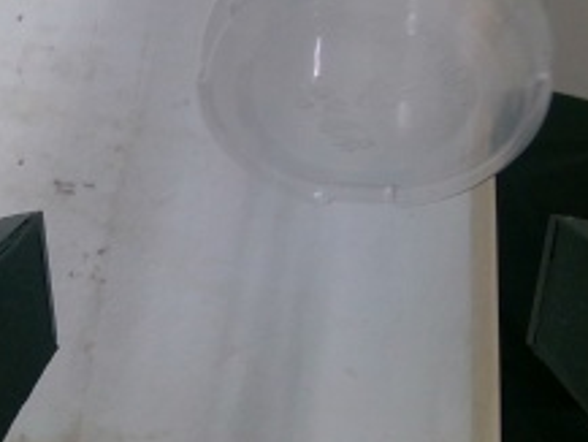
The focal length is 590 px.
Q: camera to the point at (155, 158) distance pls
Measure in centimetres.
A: 23.6 cm
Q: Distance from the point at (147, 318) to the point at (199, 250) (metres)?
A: 0.032 m
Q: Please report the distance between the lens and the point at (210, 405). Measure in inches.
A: 8.1 in
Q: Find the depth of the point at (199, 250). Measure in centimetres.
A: 22.5 cm
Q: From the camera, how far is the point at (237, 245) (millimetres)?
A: 228 mm
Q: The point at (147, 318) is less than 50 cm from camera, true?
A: yes
